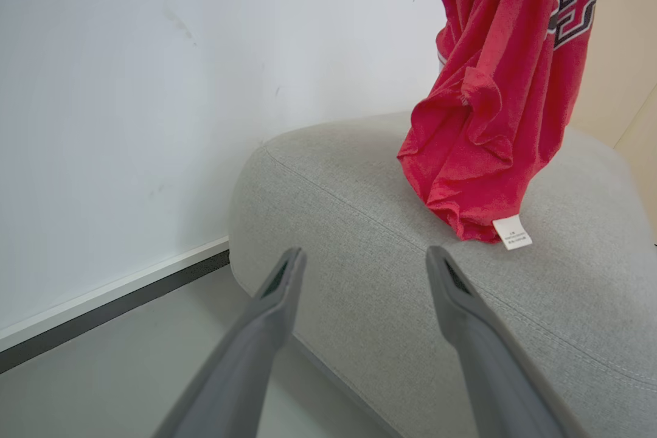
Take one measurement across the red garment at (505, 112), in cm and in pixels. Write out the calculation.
True size ≈ 12.3 cm
Edge pixels: (431, 91), (563, 129)
Apparent size = √((563 − 431)² + (129 − 91)²) = 137 px
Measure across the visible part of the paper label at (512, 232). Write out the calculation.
True size ≈ 3.0 cm
Edge pixels: (504, 218), (520, 247)
Apparent size = √((520 − 504)² + (247 − 218)²) = 33 px
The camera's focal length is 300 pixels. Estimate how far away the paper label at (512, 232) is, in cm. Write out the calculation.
Depth = focal length × true size / apparent size = 300 × 3.0 / 33 = 27.3 cm
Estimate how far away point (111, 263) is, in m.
0.45
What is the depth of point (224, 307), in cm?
56.4
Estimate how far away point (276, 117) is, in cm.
55.9
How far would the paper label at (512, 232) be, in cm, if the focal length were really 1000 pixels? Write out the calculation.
Depth = focal length × true size / apparent size = 1000 × 3.0 / 33 = 90.9 cm
